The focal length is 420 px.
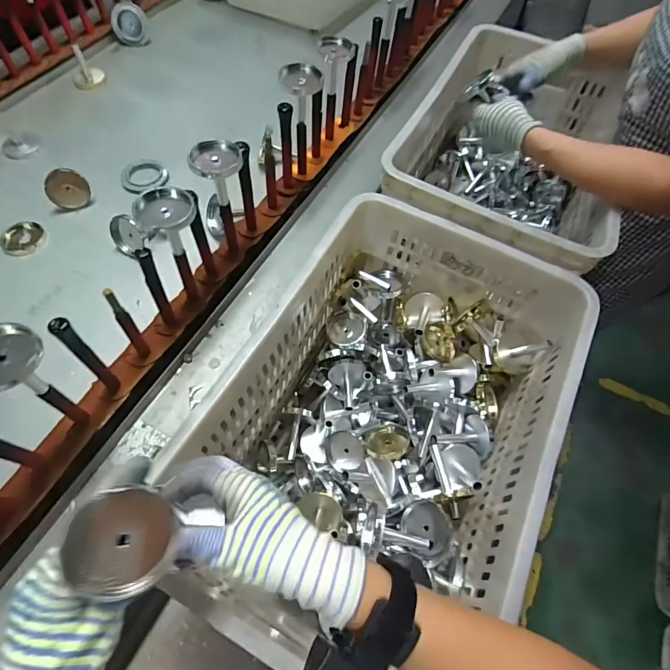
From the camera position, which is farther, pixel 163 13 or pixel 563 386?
pixel 163 13

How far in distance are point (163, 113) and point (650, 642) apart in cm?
164.2

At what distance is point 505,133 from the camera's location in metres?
0.66

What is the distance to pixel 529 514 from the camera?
1.301 ft

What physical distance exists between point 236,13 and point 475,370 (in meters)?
1.08

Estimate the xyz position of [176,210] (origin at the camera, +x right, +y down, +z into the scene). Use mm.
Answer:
(-177, -139, 469)

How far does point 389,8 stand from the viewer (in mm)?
757

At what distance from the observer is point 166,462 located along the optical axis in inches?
15.80

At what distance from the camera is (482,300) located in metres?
0.62

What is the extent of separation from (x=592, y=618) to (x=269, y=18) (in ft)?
5.63

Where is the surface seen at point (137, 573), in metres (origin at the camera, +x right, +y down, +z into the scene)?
(-0.120, 0.146, 0.256)

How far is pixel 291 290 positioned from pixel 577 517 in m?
1.10

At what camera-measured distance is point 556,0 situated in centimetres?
121.7

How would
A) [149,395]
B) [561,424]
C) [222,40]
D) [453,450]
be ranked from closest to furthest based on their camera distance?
[561,424] < [149,395] < [453,450] < [222,40]

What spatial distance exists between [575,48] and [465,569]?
829 mm

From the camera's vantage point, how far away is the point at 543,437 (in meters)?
0.44

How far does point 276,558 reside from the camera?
29.3 centimetres

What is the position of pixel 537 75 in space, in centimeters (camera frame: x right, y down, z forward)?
(34.3, -43.9, 71.1)

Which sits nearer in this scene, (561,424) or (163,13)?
(561,424)

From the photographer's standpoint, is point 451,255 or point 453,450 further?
point 451,255

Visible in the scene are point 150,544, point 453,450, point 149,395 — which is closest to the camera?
point 150,544

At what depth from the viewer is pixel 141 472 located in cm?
31.6

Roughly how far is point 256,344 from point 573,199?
0.77m
